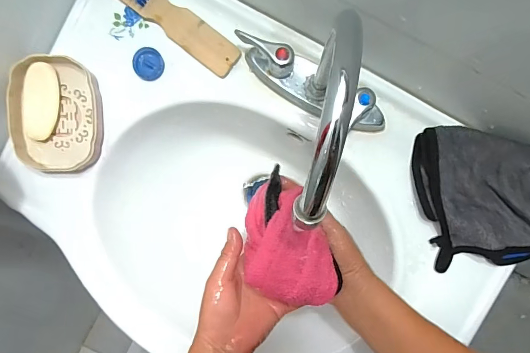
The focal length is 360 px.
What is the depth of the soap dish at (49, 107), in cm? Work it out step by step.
Edge pixels: (55, 55), (55, 174)
Real size ≈ 14.2 cm
Apparent size = 174 − 55 = 119 px
Depth = focal length × real size / apparent size = 360 × 14.2 / 119 = 43.0 cm
